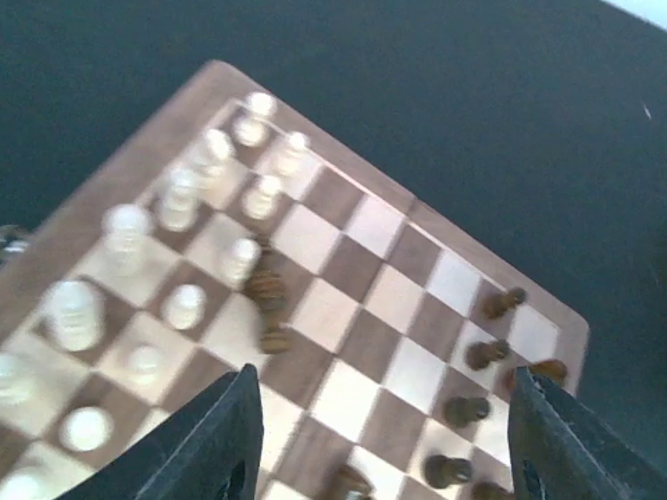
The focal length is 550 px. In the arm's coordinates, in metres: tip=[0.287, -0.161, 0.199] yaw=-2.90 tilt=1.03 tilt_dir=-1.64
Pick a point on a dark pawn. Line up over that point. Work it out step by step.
Dark pawn: pixel (442, 471)
Going straight down, the gripper lands at: (198, 468)
Offset right in the picture ≈ 0.104 m
Offset up in the picture ≈ 0.001 m
Picture right, in the arm's axes = (cos(yaw), sin(yaw)) = (cos(-2.90), sin(-2.90)) = (-0.971, -0.239)
Picture up, in the arm's axes = (-sin(yaw), cos(yaw)) = (0.239, -0.971)
Move = offset right * picture right + offset up * picture up = 0.104 * (-0.971, -0.239) + 0.001 * (0.239, -0.971) = (-0.101, -0.026) m
Goal = tip + move = (0.287, -0.161) + (-0.101, -0.026) = (0.186, -0.187) m
Distance to move = sqrt((-0.101)^2 + (-0.026)^2) = 0.104 m
Lined up before the move (within 0.02 m)? 0.104 >= 0.02, so no
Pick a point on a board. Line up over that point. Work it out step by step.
Board: pixel (389, 284)
Going straight down, the gripper lands at: (198, 468)
Offset right in the picture ≈ 0.082 m
Offset up in the picture ≈ 0.096 m
Picture right, in the arm's axes = (cos(yaw), sin(yaw)) = (cos(-2.90), sin(-2.90)) = (-0.971, -0.239)
Picture up, in the arm's axes = (-sin(yaw), cos(yaw)) = (0.239, -0.971)
Move = offset right * picture right + offset up * picture up = 0.082 * (-0.971, -0.239) + 0.096 * (0.239, -0.971) = (-0.057, -0.113) m
Goal = tip + move = (0.287, -0.161) + (-0.057, -0.113) = (0.230, -0.274) m
Distance to move = sqrt((-0.057)^2 + (-0.113)^2) = 0.127 m
Lined up before the move (within 0.02 m)? 0.127 >= 0.02, so no
